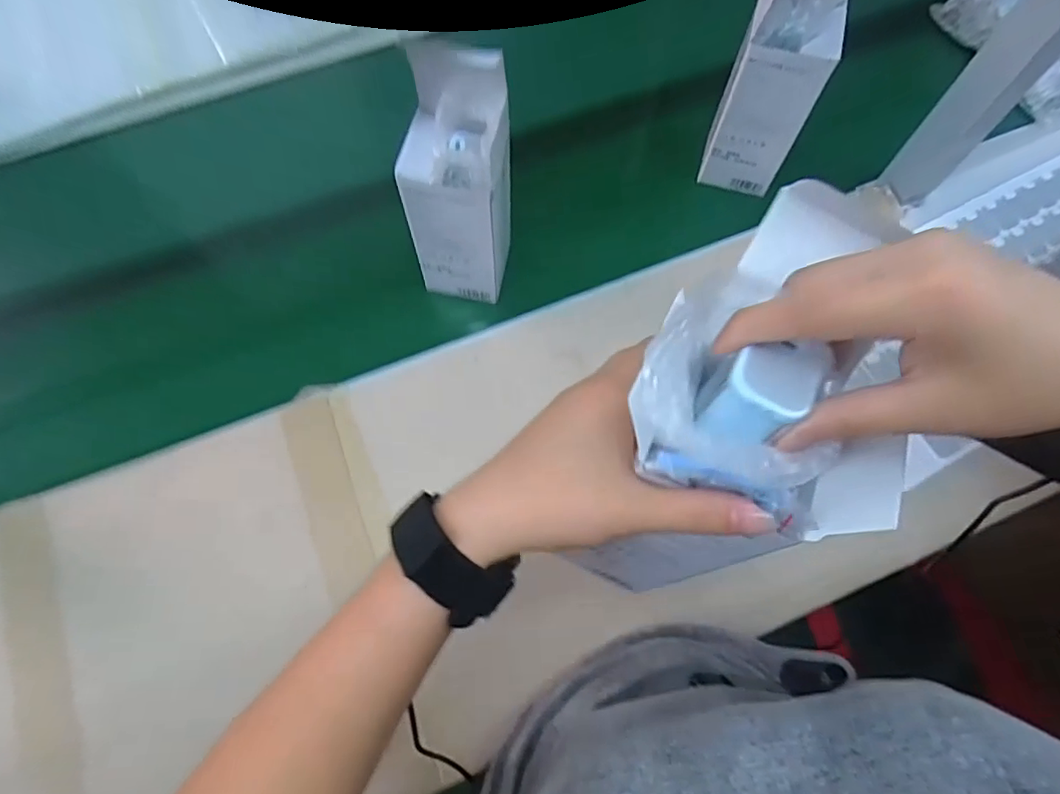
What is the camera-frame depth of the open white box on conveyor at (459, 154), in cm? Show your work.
Opposite edges: (452, 43), (452, 296)
True size parallel to the image plane ≈ 21.1 cm
Size in the image = 296 − 43 = 253 px
Focal length ≈ 580 px
Distance = focal length × true size / size in the image = 580 × 21.1 / 253 = 48.4 cm
